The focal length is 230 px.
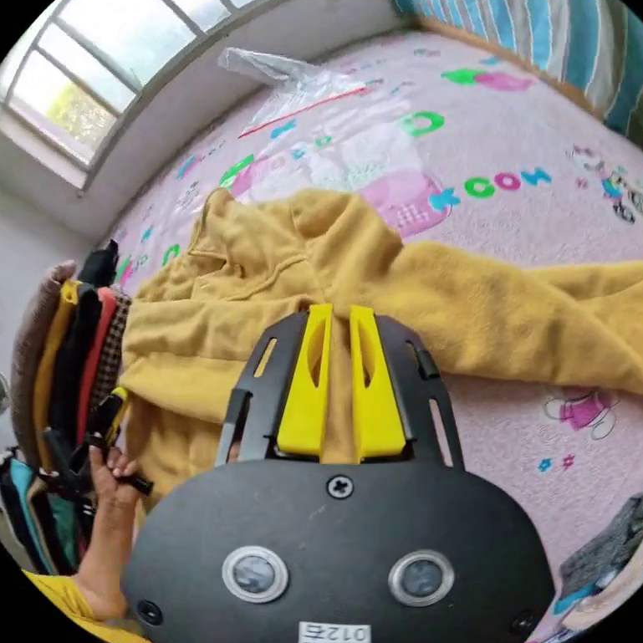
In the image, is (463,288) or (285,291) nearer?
(463,288)

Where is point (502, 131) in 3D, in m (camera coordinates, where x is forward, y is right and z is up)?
(0.247, 0.319, 0.331)

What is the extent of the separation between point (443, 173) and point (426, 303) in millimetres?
235

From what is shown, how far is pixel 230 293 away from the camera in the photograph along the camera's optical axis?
37.3cm

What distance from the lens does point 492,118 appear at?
26.1 centimetres

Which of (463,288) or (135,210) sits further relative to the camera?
(135,210)

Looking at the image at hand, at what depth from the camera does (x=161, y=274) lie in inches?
18.30

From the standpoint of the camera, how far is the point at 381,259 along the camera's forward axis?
244mm

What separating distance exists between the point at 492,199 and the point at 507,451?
311mm

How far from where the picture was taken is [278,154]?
49.9 cm

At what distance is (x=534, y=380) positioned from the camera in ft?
0.532

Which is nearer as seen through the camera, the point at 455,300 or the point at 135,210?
the point at 455,300

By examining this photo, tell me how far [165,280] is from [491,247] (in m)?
0.611

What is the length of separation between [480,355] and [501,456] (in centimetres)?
11.7

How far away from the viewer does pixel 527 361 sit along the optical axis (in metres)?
0.159

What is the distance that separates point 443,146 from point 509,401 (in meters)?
0.395

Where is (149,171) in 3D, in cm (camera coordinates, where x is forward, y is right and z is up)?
(123.7, -130.5, 107.0)

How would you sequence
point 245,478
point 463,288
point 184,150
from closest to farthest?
point 245,478 < point 463,288 < point 184,150

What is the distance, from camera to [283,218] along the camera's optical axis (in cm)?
32.6

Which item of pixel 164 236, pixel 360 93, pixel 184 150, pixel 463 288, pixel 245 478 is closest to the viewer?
pixel 245 478

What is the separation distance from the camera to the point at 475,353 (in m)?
0.178

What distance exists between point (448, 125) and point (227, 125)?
3.564 ft

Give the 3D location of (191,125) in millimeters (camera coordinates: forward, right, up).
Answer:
(1037, -863, 1234)
